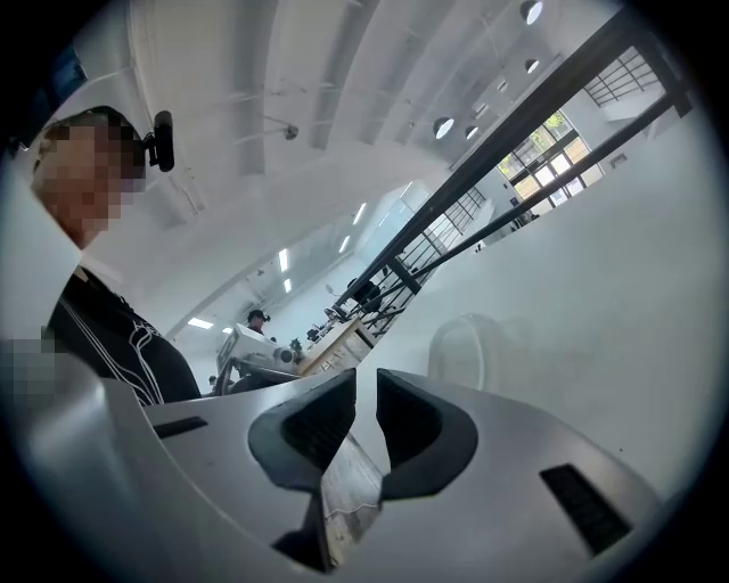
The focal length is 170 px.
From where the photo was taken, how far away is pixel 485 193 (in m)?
5.223

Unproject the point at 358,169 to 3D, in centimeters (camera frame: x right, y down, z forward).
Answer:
(-16.7, -298.5, 379.7)

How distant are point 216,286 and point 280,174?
8.098 feet

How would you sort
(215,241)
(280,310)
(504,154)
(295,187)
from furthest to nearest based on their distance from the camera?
1. (280,310)
2. (295,187)
3. (215,241)
4. (504,154)

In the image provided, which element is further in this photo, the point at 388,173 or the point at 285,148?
the point at 388,173

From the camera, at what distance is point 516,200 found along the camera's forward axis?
15.452 ft

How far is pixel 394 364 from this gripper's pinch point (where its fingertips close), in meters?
0.344

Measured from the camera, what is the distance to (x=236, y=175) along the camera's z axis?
7.763ft

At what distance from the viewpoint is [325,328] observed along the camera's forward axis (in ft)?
19.016

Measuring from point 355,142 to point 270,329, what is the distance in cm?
662.6

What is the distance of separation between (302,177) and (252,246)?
1.842 meters

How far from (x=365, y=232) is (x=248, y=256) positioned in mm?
4851

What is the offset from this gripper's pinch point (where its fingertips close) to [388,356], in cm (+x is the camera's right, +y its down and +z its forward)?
(7.6, 14.2, 36.7)

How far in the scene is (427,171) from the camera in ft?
16.671

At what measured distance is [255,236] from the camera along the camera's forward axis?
99.88 inches

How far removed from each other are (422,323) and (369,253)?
5977 mm

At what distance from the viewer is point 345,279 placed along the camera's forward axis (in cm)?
624.9

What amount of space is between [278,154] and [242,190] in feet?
3.345

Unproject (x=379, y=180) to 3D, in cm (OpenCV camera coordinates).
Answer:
(38.6, -281.4, 404.4)

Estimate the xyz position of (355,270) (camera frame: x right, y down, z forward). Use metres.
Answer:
(-0.330, -0.682, 6.299)

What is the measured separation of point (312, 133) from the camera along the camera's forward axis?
115.68 inches

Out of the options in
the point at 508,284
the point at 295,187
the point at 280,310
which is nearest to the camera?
the point at 508,284

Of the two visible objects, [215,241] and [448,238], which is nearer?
[215,241]

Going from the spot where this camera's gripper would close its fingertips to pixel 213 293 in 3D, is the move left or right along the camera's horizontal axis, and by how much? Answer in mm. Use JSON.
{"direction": "left", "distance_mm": 2248}

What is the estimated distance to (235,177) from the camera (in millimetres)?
2362

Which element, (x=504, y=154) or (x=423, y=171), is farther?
(x=423, y=171)

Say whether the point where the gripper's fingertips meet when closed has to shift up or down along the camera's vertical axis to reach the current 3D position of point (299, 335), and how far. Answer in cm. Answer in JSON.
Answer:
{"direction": "down", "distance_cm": 159.2}
